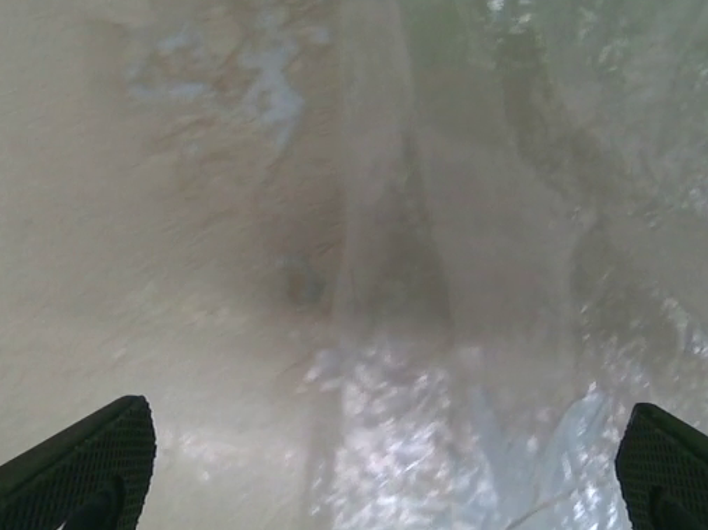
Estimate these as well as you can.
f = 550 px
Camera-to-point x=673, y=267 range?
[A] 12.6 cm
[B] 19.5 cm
A
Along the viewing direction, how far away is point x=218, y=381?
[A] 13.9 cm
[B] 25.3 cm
A
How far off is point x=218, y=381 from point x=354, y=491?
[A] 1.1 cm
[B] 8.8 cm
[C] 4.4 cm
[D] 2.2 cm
C
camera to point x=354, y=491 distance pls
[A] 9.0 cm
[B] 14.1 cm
B
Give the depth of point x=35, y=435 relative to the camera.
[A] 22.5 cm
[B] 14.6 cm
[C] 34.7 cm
B
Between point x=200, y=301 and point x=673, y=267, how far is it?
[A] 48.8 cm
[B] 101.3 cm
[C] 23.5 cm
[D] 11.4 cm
D
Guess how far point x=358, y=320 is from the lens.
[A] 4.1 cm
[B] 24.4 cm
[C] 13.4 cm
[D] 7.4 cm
C
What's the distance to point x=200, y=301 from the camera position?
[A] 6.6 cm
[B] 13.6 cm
B
